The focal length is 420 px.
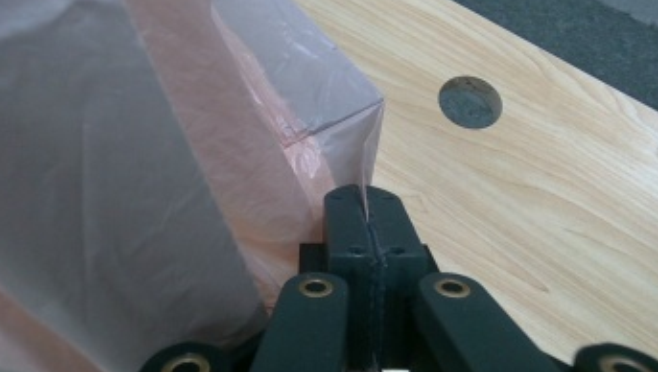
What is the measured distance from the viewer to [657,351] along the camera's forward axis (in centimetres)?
26.1

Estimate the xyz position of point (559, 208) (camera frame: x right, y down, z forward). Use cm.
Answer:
(16.3, 1.6, 29.7)

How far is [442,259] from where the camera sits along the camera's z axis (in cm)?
27.9

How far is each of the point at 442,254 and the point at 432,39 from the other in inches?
7.28

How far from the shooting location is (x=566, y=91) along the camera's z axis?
1.108ft

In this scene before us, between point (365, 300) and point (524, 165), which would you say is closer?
point (365, 300)

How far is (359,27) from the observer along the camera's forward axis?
356 mm

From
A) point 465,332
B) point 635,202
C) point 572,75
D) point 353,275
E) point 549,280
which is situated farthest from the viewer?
point 572,75

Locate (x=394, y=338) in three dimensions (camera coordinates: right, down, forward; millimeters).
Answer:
(13, 30, 82)

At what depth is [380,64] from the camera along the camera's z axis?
0.342m

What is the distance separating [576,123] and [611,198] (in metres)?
0.063

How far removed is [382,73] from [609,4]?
1.214 meters

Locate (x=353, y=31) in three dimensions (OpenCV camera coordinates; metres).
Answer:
(0.021, -0.130, 0.354)

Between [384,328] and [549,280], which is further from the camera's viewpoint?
[549,280]

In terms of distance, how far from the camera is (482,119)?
32.8 cm

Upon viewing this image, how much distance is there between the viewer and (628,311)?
270mm

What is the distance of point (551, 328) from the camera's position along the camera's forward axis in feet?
0.867

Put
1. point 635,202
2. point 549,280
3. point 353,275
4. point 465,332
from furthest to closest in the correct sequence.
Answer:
point 635,202 > point 549,280 > point 353,275 > point 465,332

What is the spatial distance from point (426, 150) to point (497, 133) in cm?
5.8

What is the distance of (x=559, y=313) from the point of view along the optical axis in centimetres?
26.8

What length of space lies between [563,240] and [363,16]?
9.36 inches

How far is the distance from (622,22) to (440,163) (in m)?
1.213

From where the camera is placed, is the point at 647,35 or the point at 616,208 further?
the point at 647,35
